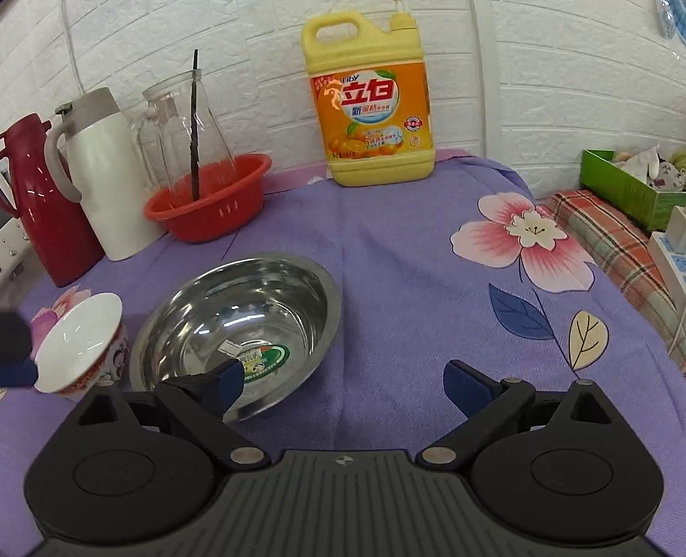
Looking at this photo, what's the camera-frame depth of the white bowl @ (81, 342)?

Roughly 9.1 inches.

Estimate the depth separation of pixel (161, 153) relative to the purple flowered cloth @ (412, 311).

Roughly 4.5 inches.

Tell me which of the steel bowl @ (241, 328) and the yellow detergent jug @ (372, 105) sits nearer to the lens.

The steel bowl.

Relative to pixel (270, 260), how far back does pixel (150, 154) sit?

Roughly 4.1 inches.

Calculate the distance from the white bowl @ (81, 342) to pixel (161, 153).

Roughly 9.7 inches.

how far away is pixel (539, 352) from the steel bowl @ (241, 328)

Roughly 8.1 inches.

